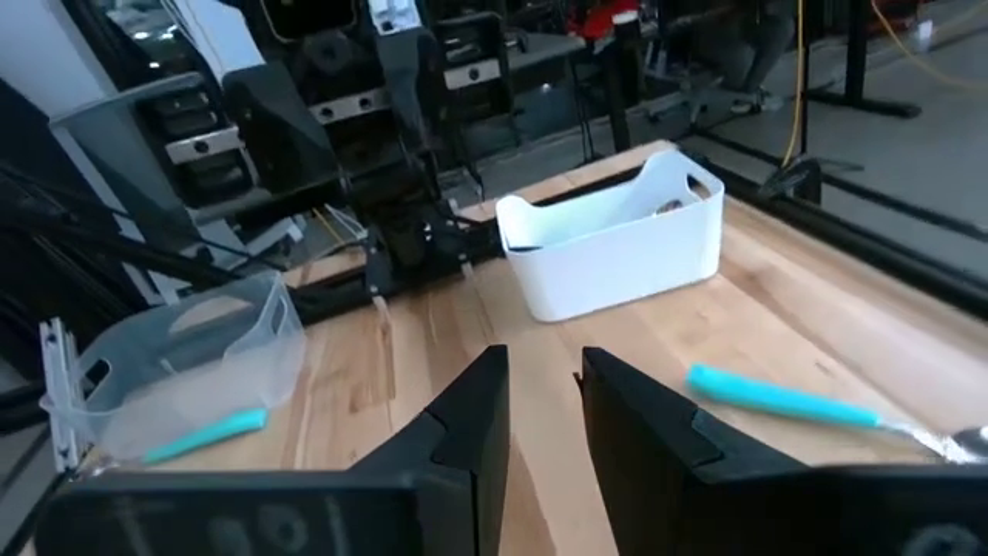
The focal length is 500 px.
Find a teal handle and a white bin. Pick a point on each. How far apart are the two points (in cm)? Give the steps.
Teal handle: at (757, 394), depth ≈ 32.0 cm
White bin: at (602, 252), depth ≈ 42.4 cm
Gap in the image plane ≈ 12.5 cm
Depth gap = 42.4 - 32.0 = 10.4 cm
Total distance = sqrt(gap in the image plane^2 + depth gap^2) = sqrt(12.5^2 + 10.4^2) = 16.3 cm
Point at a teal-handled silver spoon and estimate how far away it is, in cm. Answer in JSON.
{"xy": [962, 448], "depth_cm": 26.7}
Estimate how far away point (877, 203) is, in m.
1.909
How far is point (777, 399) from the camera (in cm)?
31.4
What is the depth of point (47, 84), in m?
2.622
